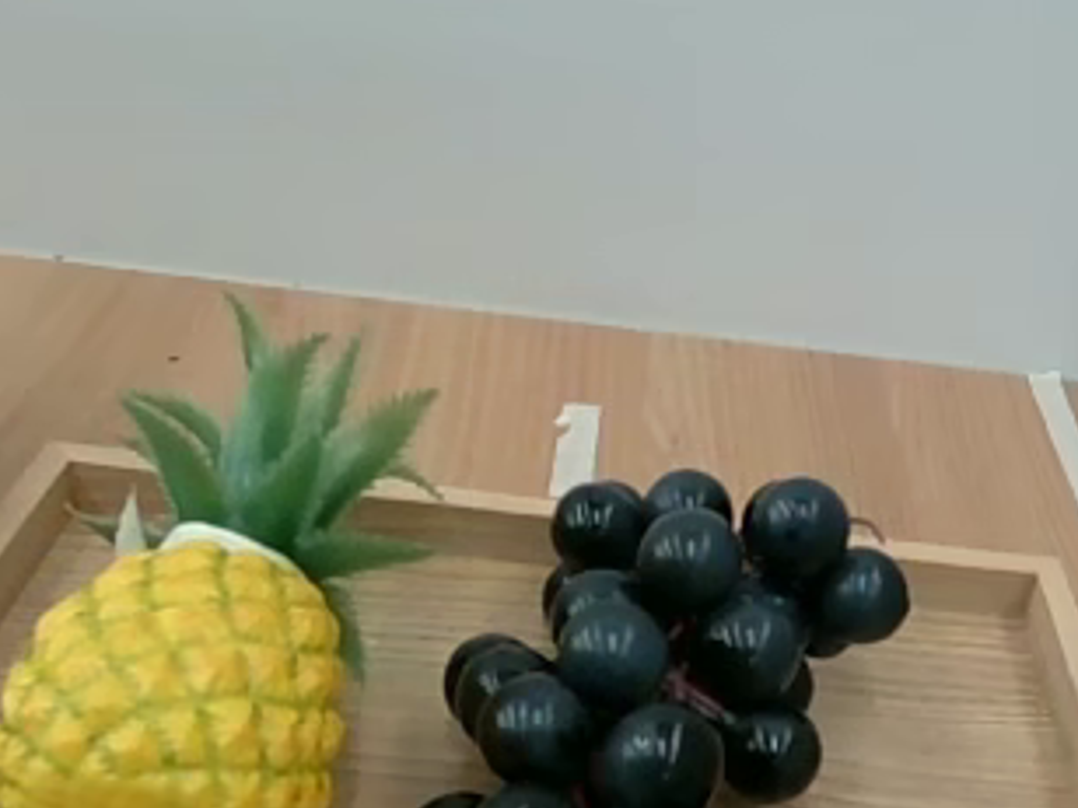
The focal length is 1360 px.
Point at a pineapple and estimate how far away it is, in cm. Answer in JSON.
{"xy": [162, 746], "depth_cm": 21.3}
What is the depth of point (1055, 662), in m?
0.328
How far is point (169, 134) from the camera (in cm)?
44.3
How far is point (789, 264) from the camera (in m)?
0.471
